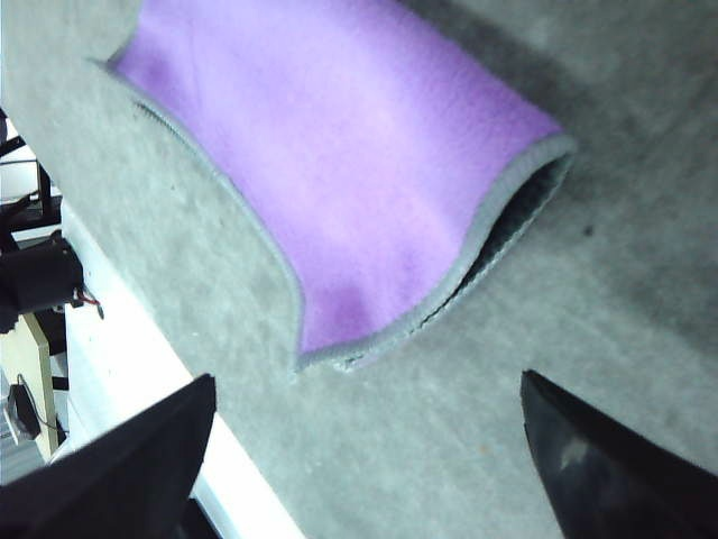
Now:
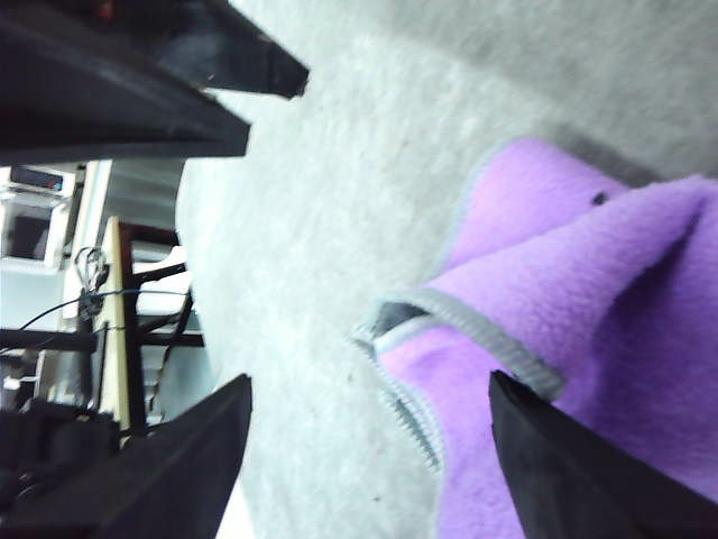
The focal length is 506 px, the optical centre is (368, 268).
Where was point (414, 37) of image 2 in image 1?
out of view
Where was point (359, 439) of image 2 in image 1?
[153, 154]
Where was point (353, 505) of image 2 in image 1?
[164, 201]
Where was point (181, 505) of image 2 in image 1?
on the gripper
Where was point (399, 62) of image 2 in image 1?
out of view
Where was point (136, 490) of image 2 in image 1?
on the gripper
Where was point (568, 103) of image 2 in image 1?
out of view
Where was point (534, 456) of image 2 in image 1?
on the gripper
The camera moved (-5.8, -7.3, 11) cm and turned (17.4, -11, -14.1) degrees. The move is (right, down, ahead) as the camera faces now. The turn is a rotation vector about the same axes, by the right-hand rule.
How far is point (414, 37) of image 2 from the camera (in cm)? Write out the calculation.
In image 1: out of view, so can't triangulate
Depth ≈ 24.7 cm
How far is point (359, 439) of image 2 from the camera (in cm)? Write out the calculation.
In image 1: (153, 154)
Lens distortion: small
Corrected for the turn = (153, 154) rotated by (-17.4, 11, 14.1) degrees = (278, 277)
Shift in y = 277 − 439 = -162 px
Pixels from centre = 277 − 268 = 9 px
Depth = (focal length × move down − pixels from centre × move ahead) / shift = (506 × (-7.3) − 9 × 11) / (-162) = (-3693.8 − 99) / (-162) = -3792.8 / (-162) = 23.4 cm
